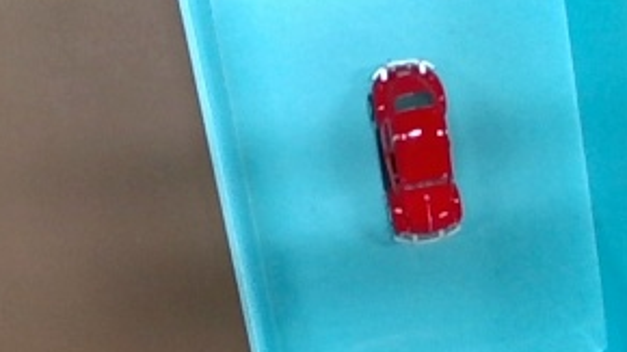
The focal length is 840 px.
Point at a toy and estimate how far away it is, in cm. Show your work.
Pixel: (407, 102)
Opposite edges: (401, 60), (427, 238)
Size in the image = sqrt((427 - 401)**2 + (238 - 60)**2) = 180 px
Actual size ~ 11.3 cm
Distance = focal length * actual size / size in the image = 840 * 11.3 / 180 = 52.7 cm
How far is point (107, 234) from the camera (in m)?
0.561
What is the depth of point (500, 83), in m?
0.537
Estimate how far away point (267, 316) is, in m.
0.552
